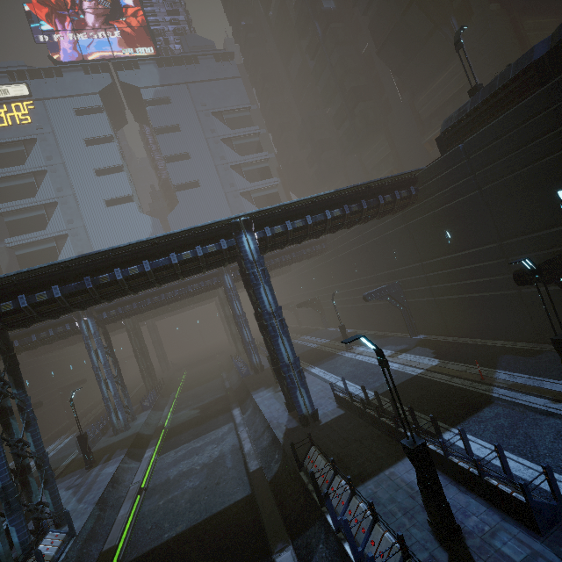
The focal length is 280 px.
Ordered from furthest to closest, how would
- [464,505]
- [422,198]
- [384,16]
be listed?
1. [384,16]
2. [422,198]
3. [464,505]

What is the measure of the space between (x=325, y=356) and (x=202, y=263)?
56.5 feet

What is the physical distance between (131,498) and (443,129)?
2779cm

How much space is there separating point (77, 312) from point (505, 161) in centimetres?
3374

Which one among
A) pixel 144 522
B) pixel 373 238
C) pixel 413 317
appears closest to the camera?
pixel 144 522

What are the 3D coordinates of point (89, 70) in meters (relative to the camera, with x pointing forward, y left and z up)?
(54.34, 37.11, 40.67)

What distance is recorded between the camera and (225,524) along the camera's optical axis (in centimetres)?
1195

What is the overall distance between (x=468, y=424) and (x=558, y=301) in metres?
8.36

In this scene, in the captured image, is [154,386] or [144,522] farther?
[154,386]

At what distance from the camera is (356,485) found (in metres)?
10.1

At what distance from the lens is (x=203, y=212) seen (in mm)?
55469

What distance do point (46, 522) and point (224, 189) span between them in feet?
175

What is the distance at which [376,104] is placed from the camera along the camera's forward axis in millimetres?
39125

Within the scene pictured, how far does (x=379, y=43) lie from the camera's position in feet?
106

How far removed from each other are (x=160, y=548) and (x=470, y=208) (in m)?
23.0

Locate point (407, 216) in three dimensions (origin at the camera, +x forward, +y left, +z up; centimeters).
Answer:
(2108, -952, 484)

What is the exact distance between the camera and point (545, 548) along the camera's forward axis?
634 centimetres

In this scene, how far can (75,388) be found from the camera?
42.2 m

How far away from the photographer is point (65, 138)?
167 ft

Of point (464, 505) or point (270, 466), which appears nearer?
point (464, 505)

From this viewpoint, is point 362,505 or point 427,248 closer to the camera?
point 362,505

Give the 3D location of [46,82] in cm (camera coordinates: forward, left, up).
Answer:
(5125, 4268, 3628)

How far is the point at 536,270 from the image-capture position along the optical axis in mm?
10242
